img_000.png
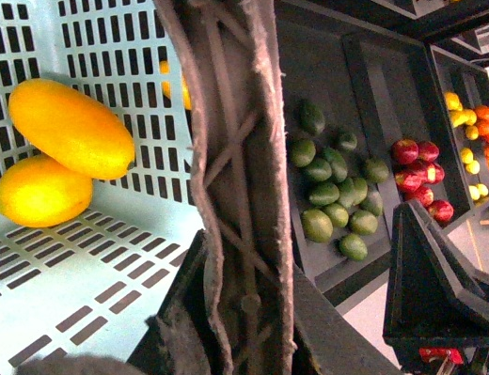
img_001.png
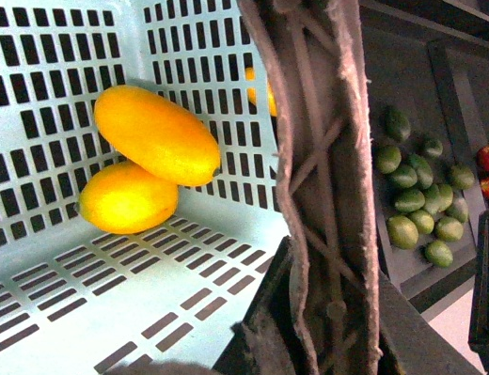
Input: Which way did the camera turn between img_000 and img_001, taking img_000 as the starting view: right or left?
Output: left
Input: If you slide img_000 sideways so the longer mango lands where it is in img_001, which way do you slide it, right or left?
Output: right
